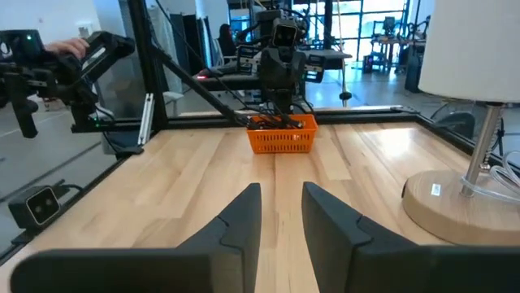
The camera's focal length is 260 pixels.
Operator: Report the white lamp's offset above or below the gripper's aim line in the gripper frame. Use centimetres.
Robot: Estimate: 4.7cm up.
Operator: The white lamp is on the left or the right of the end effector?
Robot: Pretty sure it's right.
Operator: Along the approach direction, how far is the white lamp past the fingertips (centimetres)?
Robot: About 16.4cm, forward only.
